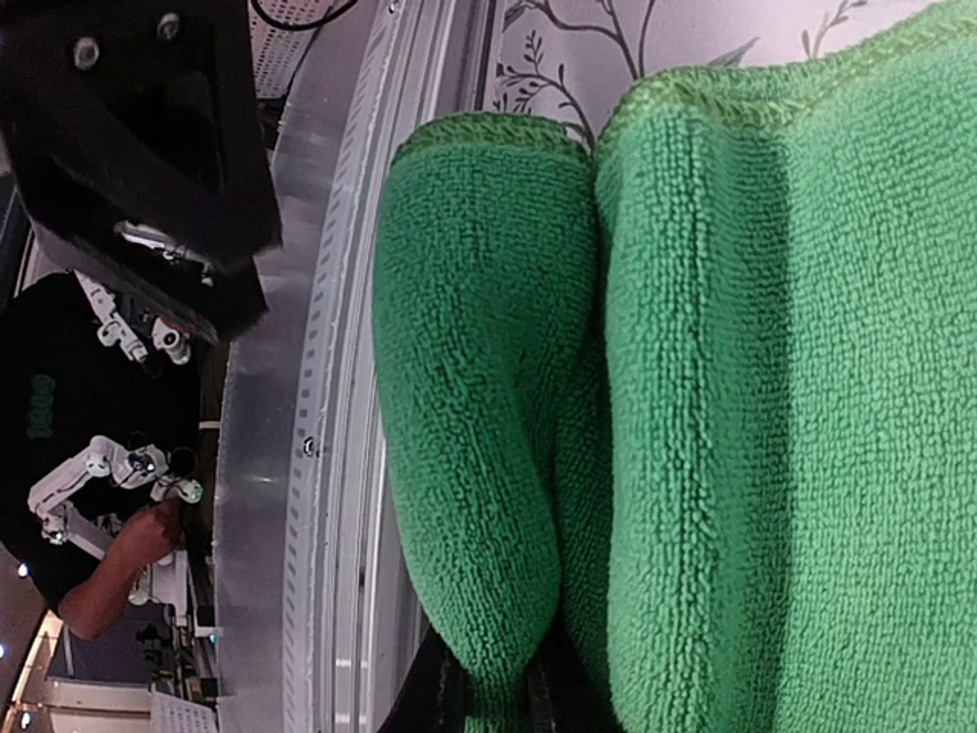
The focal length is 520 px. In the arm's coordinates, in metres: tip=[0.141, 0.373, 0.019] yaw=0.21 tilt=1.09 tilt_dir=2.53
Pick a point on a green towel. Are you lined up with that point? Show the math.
Green towel: at (782, 274)
Going straight down, the gripper lands at: (528, 622)
Offset right in the image ≈ 0.061 m
Offset up in the image ≈ 0.052 m
Image right, in the arm's axes = (cos(yaw), sin(yaw)) = (cos(0.21), sin(0.21)) = (0.978, 0.208)
Image up, in the arm's axes = (-sin(yaw), cos(yaw)) = (-0.208, 0.978)
Move = offset right × image right + offset up × image up = 0.061 × (0.978, 0.208) + 0.052 × (-0.208, 0.978) = (0.049, 0.064) m
Goal = tip + move = (0.141, 0.373) + (0.049, 0.064) = (0.190, 0.437) m
Distance to move = √(0.049² + 0.064²) = 0.081 m
Lined up (within 0.02 m)? 0.081 ≥ 0.02, so no
